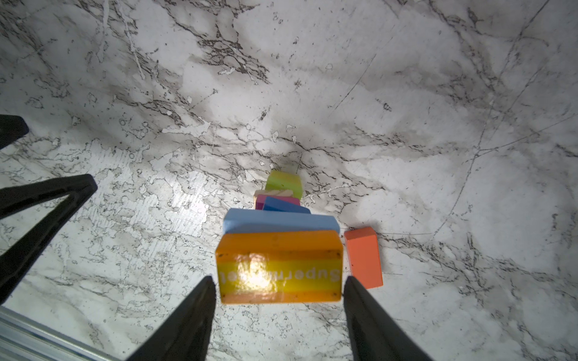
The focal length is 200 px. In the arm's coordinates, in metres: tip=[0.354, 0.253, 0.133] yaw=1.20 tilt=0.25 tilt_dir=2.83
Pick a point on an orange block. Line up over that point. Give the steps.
Orange block: at (364, 262)
Spot straight below the gripper: (278, 288)
Error right in the picture ≈ 0.088 m
Error up in the picture ≈ -0.060 m, ignoring height (the point only appears above the landing spot because of the viewpoint)
Picture right, in the arm's axes = (cos(yaw), sin(yaw)) = (cos(1.20), sin(1.20)) = (0.362, 0.932)
Picture up, in the arm's axes = (-sin(yaw), cos(yaw)) = (-0.932, 0.362)
Move = error right × picture right + error up × picture up = 0.088 × (0.362, 0.932) + (-0.060) × (-0.932, 0.362) = (0.088, 0.060) m
Target = tip + move = (0.354, 0.253) + (0.088, 0.060) = (0.442, 0.313) m
Length of the move = √(0.088² + 0.060²) = 0.107 m
Already lined up (within 0.02 m)? 0.107 ≥ 0.02, so no
